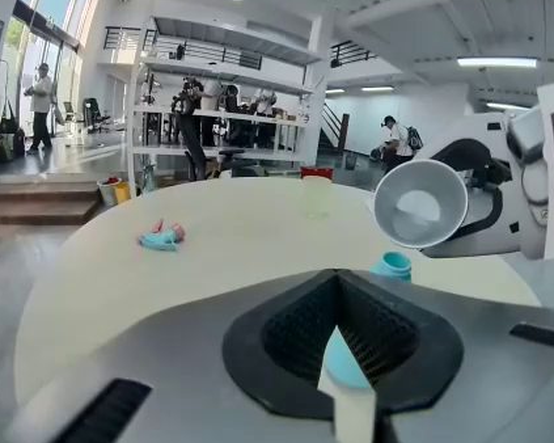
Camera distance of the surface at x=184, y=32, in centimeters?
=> About 146.3 cm.
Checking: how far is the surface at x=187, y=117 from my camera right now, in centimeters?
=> Roughly 131.1 cm from the viewpoint.
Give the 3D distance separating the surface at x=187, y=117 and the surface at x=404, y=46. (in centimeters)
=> Roughly 384.6 cm.
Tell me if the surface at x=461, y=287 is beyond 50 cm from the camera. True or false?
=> false
